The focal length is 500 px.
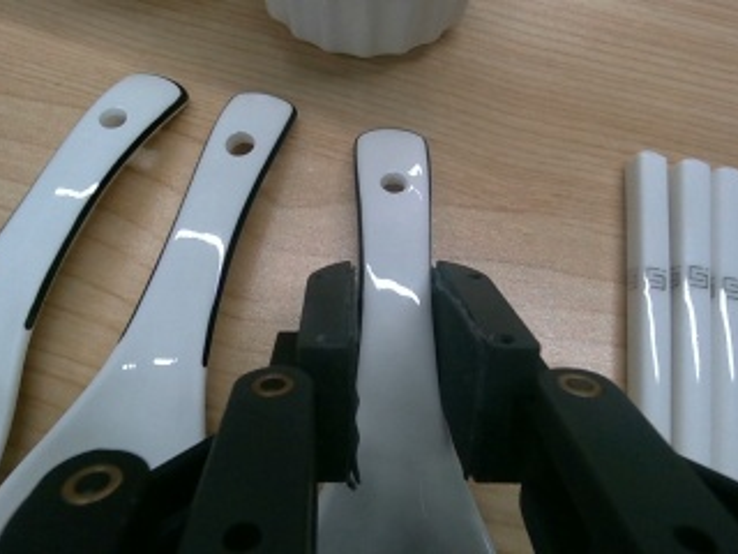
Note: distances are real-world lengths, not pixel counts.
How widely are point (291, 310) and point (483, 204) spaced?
0.05 m

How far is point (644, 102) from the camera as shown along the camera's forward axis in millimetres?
134

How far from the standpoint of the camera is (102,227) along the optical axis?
0.12m

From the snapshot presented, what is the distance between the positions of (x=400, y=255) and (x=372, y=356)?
0.02 metres

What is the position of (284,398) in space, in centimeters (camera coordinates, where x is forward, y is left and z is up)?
(6.7, 1.1, -1.6)

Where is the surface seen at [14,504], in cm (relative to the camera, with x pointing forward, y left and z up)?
(8.8, 6.4, -4.1)

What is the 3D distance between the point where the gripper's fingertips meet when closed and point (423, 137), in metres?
0.04

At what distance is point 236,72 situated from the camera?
13.2cm

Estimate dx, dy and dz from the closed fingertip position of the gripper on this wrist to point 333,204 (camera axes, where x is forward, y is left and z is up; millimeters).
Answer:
(10, 13, 26)

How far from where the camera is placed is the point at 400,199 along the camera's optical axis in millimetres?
96

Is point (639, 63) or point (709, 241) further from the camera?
point (639, 63)

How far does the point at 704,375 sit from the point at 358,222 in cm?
8.1

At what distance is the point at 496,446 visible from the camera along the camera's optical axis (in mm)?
75

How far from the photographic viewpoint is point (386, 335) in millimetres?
87

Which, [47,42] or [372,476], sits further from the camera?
[47,42]

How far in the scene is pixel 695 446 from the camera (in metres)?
0.10

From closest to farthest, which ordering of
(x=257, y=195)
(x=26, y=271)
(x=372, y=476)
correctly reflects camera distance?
(x=372, y=476) < (x=26, y=271) < (x=257, y=195)

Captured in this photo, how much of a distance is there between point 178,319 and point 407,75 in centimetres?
8.6

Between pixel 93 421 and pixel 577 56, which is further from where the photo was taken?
pixel 577 56

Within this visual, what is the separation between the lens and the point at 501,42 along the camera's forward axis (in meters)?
0.14

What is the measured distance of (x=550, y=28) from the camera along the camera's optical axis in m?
0.14

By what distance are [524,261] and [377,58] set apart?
0.07 metres

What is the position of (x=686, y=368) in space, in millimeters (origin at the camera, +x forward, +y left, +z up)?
(109, -68, -20)

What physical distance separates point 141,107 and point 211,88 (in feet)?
0.07

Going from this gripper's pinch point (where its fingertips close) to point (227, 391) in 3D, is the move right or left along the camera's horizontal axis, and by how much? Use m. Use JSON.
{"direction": "left", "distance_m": 0.035}

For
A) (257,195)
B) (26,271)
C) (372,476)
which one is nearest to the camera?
(372,476)

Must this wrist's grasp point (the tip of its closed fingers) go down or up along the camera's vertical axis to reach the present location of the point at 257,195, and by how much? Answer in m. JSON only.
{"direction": "up", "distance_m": 0.028}
